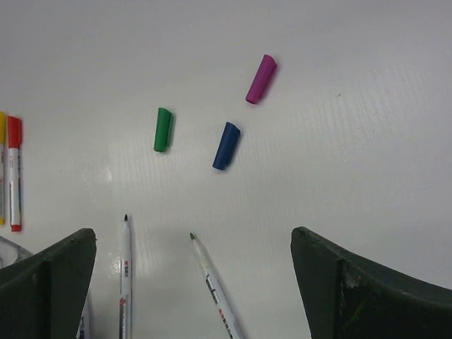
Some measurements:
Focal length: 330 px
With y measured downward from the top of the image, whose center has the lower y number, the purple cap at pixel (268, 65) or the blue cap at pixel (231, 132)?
the purple cap
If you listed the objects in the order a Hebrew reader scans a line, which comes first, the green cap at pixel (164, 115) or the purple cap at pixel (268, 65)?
the purple cap
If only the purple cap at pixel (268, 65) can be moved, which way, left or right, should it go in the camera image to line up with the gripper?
left
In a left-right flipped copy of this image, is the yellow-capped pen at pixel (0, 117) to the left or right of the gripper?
right
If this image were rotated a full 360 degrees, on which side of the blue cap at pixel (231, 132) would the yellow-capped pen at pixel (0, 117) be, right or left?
left
